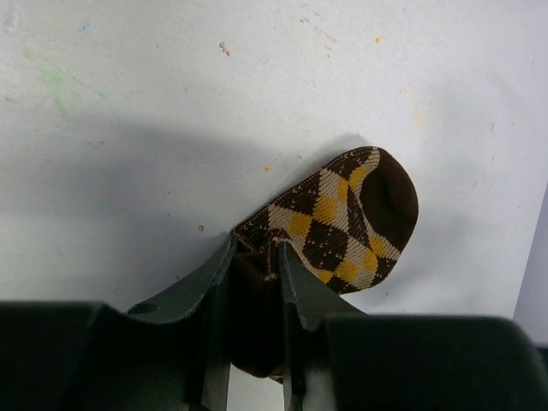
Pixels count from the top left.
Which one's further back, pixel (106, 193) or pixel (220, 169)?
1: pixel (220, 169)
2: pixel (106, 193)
1
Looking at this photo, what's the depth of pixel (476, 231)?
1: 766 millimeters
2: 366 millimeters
2
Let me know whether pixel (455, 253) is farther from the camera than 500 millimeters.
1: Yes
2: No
2
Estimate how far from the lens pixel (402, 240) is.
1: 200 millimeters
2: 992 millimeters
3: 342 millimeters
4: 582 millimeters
1
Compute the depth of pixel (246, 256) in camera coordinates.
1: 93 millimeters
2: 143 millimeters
2
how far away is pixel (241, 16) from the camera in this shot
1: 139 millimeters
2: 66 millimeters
1
